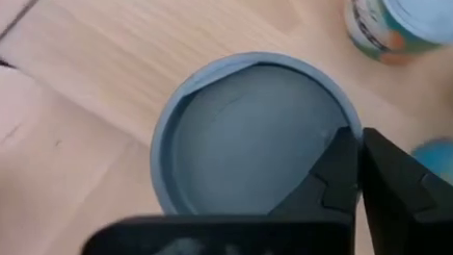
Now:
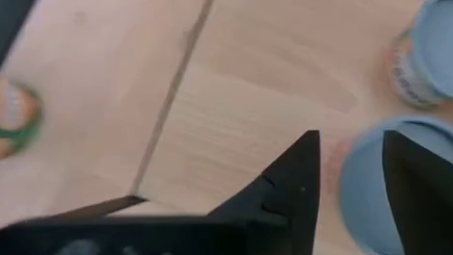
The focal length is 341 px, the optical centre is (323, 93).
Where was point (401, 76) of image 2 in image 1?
[355, 2]
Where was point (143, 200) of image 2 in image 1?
[4, 62]
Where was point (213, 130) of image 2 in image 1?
[121, 6]
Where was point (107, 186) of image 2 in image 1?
out of view
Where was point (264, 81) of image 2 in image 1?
out of view
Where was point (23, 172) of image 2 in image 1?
out of view
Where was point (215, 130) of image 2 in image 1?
[124, 7]
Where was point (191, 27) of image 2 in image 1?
out of view
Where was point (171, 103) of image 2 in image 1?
out of view
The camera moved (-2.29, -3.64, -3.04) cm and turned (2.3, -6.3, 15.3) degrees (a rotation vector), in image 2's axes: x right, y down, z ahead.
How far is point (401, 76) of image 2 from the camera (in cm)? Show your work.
Match in image 1: (355, 2)
Lens distortion: small
With the camera's turn undone = (355, 2) rotated by (-2.3, 6.3, -15.3) degrees = (369, 5)
Parallax in y = 5 - 76 = -71 px
Pixels from centre = 5 - 93 = -88 px
Depth = (focal length × move down - pixels from centre × move ahead) / parallax = (341 × (-3.64) - (-88) × (-3.04)) / (-71) = (-1241.24 - 267.52) / (-71) = -1508.76 / (-71) = 21.3 cm
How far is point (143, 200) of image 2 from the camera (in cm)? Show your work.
Match in image 1: (4, 62)
Lens distortion: small
With the camera's turn undone = (4, 62) rotated by (-2.3, 6.3, -15.3) degrees = (72, 151)
Parallax in x = 72 - 143 = -71 px
Pixels from centre = 72 - 323 = -251 px
Depth = (focal length × move right - pixels from centre × move ahead) / parallax = (341 × (-2.29) - (-251) × (-3.04)) / (-71) = (-780.89 - 763.04) / (-71) = -1543.93 / (-71) = 21.7 cm
